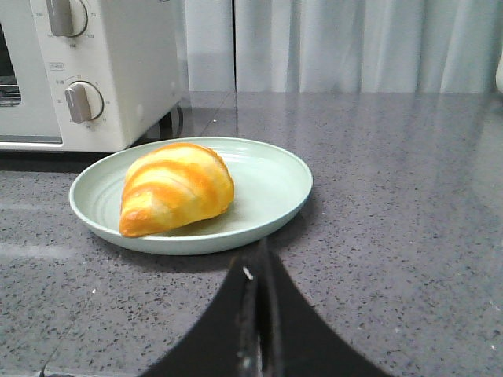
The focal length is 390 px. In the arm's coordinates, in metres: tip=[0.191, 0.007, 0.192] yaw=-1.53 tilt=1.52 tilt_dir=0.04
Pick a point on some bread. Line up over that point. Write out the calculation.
Bread: at (178, 184)
Spot straight below the gripper: below the picture
Offset right in the picture ≈ -0.053 m
Offset up in the picture ≈ 0.143 m
Picture right, in the arm's axes = (cos(yaw), sin(yaw)) = (cos(-1.53), sin(-1.53)) = (0.041, -0.999)
Picture up, in the arm's axes = (-sin(yaw), cos(yaw)) = (0.999, 0.041)
Move = offset right × picture right + offset up × picture up = -0.053 × (0.041, -0.999) + 0.143 × (0.999, 0.041) = (0.141, 0.059) m
New position = tip + move = (0.191, 0.007) + (0.141, 0.059) = (0.332, 0.066) m
Length of the move = √(0.141² + 0.059²) = 0.153 m
Lined up before the move (within 0.02 m)? 0.153 ≥ 0.02, so no
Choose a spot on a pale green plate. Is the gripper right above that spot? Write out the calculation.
Pale green plate: at (273, 181)
Spot straight below the gripper: below the picture
Offset right in the picture ≈ 0.015 m
Offset up in the picture ≈ 0.244 m
Picture right, in the arm's axes = (cos(yaw), sin(yaw)) = (cos(-1.53), sin(-1.53)) = (0.041, -0.999)
Picture up, in the arm's axes = (-sin(yaw), cos(yaw)) = (0.999, 0.041)
Move = offset right × picture right + offset up × picture up = 0.015 × (0.041, -0.999) + 0.244 × (0.999, 0.041) = (0.244, -0.005) m
New position = tip + move = (0.191, 0.007) + (0.244, -0.005) = (0.435, 0.002) m
Length of the move = √(0.244² + (-0.005)²) = 0.244 m
Lined up (within 0.02 m)? 0.244 ≥ 0.02, so no
